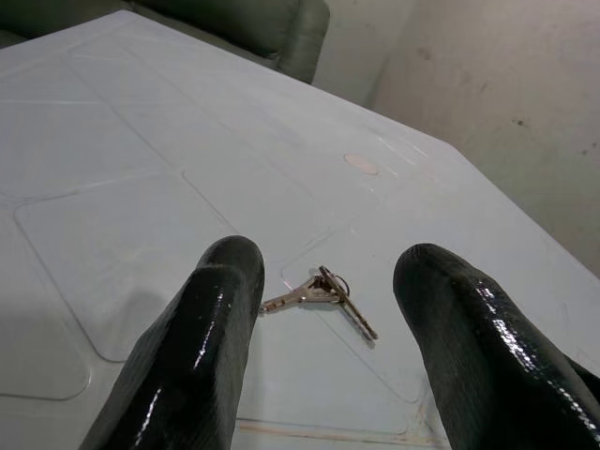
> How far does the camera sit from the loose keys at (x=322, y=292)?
Roughly 23.5 cm
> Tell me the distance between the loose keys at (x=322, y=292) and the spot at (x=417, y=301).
Roughly 14.5 cm
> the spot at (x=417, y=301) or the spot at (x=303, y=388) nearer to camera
The spot at (x=417, y=301)
